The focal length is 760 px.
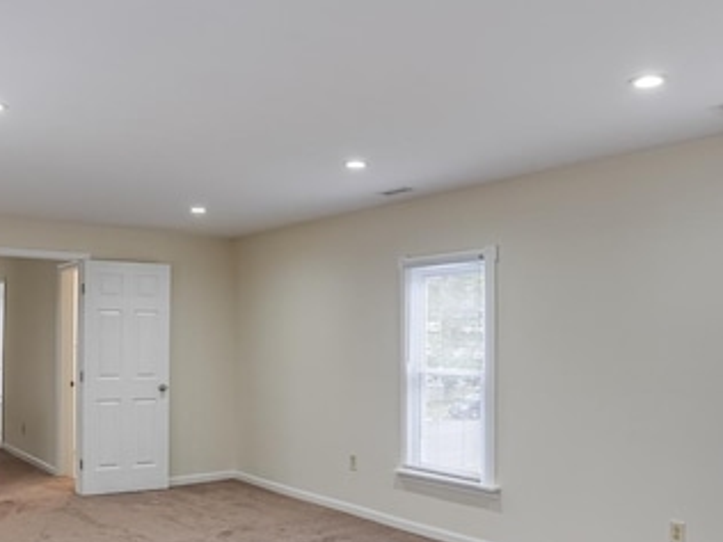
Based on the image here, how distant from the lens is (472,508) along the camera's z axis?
4.87 meters

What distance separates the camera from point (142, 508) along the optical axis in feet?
19.4

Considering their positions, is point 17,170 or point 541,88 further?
point 17,170

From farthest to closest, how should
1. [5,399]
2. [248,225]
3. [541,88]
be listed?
[5,399] → [248,225] → [541,88]

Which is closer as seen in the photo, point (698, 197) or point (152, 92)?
point (152, 92)

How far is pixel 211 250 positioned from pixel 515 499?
396cm

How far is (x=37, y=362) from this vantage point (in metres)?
8.01

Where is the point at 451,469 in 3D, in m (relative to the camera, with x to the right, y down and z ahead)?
(0.61, 1.35, 5.09)

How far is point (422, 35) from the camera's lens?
103 inches

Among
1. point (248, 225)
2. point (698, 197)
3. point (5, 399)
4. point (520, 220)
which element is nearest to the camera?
point (698, 197)

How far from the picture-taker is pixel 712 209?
12.6 feet

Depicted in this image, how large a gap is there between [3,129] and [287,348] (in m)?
3.46

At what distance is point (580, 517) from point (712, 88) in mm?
2412

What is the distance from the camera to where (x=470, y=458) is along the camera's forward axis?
4980mm

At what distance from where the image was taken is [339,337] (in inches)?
239

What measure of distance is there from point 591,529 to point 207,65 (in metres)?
3.18

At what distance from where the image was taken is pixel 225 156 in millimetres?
4214

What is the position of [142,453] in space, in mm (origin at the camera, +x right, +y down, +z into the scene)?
(-1964, 1649, 6702)

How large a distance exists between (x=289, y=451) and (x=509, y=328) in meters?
2.67

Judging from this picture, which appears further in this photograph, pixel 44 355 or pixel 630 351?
pixel 44 355

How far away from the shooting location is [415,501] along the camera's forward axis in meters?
5.29

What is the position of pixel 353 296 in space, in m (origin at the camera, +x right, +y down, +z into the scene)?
(-0.07, 0.21, 5.96)

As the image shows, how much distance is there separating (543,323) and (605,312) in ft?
1.36
